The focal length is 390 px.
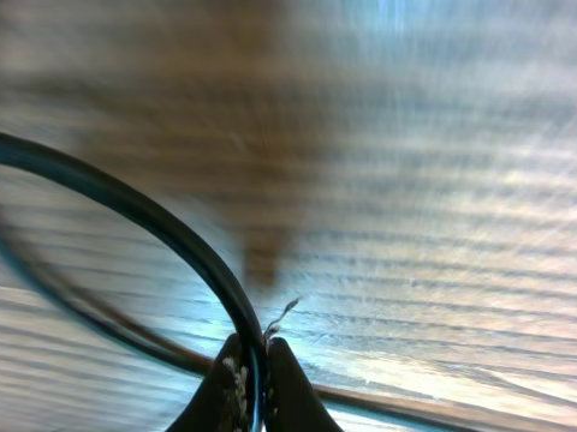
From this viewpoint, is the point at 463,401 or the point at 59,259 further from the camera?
the point at 463,401

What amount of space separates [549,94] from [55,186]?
0.378ft

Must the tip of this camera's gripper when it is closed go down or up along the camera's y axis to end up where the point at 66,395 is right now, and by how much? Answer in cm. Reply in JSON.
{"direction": "down", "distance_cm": 2.4}

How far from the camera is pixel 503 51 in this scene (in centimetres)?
8.4

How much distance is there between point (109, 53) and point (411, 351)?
112 mm

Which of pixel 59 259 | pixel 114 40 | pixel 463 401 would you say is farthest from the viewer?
pixel 463 401

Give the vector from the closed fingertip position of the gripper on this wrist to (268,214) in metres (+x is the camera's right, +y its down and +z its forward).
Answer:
(0.002, -0.034, 0.002)

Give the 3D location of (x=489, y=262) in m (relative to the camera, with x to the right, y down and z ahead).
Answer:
(0.053, 0.012, 0.107)

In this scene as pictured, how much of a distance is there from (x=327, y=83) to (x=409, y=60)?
1.8cm

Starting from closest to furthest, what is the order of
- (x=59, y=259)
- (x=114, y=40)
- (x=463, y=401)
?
(x=114, y=40) → (x=59, y=259) → (x=463, y=401)

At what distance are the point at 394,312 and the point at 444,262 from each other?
0.020 m

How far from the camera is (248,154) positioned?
0.296 ft

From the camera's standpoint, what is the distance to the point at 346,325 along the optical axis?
0.372 ft

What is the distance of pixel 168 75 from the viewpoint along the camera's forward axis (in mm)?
82

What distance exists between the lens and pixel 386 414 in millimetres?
130

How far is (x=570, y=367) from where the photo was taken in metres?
0.125

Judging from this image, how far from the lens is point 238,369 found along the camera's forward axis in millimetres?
73

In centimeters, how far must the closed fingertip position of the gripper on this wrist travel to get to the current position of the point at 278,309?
1.7

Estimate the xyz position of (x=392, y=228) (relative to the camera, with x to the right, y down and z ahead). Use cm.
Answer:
(2.6, 0.3, 10.1)

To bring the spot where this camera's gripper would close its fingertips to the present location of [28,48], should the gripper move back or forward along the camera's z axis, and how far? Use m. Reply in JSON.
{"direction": "back", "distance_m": 0.017}

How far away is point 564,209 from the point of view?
101 millimetres

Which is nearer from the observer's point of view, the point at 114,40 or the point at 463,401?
the point at 114,40

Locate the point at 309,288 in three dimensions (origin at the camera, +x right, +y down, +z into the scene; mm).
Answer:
(6, 20, 107)

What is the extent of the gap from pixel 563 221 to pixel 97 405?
0.146 metres

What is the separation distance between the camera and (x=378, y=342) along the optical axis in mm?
117

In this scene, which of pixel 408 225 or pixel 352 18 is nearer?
pixel 352 18

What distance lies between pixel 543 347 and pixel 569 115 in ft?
0.229
